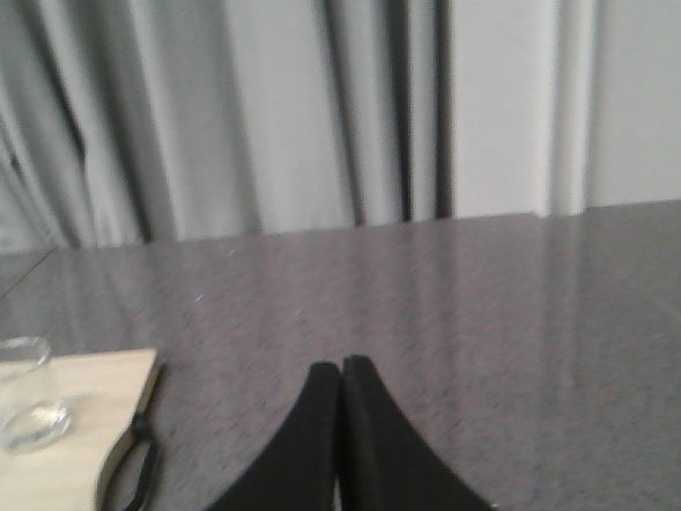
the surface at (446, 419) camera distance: 41 cm.
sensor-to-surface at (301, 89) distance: 73 cm.
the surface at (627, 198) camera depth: 84 cm.
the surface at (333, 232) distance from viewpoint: 79 cm.
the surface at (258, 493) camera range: 7 cm.
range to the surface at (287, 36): 70 cm.
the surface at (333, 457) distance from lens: 8 cm.
